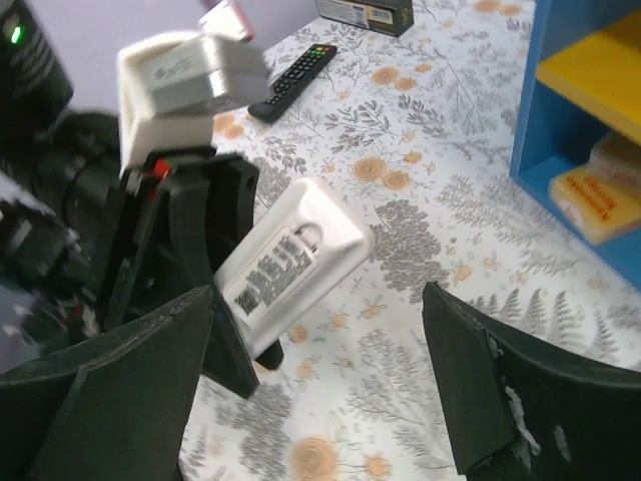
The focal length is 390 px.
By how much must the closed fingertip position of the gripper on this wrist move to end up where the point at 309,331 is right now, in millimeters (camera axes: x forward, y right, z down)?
(246, -10, 67)

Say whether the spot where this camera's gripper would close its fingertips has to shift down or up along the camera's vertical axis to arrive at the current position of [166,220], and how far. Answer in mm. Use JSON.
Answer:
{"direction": "up", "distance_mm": 30}

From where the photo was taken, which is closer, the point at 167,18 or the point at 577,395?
the point at 577,395

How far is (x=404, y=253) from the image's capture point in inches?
16.21

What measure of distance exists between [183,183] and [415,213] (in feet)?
1.019

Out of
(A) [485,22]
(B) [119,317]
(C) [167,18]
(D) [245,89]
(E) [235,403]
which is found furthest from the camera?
(C) [167,18]

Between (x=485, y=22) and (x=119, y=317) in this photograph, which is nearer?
(x=119, y=317)

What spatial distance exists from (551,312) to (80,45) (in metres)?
0.720

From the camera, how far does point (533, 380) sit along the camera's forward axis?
73 millimetres

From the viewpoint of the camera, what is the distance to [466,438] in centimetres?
10.6

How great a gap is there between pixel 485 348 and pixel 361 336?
291mm

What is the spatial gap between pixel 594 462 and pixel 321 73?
2.112 ft

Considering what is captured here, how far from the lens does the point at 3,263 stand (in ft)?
1.285

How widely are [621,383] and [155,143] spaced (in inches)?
7.12

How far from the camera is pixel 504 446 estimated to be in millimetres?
84

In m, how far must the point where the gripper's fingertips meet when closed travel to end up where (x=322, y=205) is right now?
0.043

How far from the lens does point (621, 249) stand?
0.339 meters

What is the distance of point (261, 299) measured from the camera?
19.3 cm

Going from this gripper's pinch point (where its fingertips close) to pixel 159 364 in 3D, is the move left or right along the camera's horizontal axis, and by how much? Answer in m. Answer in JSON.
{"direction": "left", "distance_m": 0.041}

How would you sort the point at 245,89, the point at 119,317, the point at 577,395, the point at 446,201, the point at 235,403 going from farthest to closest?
the point at 446,201 → the point at 235,403 → the point at 119,317 → the point at 245,89 → the point at 577,395

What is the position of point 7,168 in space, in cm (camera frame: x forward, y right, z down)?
(21.2, -17.1, -4.1)

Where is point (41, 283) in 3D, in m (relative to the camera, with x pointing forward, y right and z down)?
(0.443, -0.318, 0.043)

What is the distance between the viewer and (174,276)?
0.190 metres

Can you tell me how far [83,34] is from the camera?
0.587 m

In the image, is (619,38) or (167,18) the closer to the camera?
(619,38)

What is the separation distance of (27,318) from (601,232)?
0.669 metres

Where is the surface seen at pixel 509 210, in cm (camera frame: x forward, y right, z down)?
(40.3, 19.4, -3.5)
